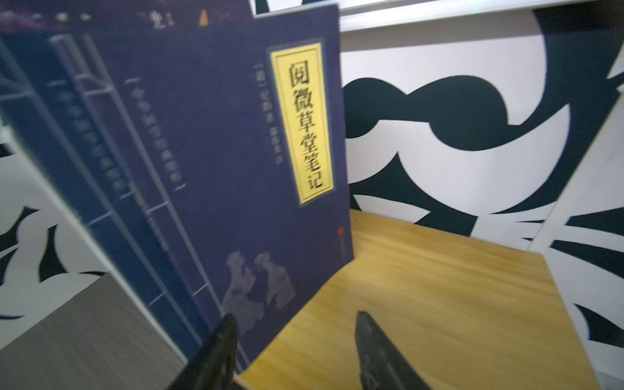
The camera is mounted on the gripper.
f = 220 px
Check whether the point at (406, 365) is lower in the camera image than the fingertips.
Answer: Yes.
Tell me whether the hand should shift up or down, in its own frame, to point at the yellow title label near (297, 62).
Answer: Up.
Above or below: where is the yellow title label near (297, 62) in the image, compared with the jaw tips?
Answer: Above.
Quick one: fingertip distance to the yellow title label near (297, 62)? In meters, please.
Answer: 0.130m.
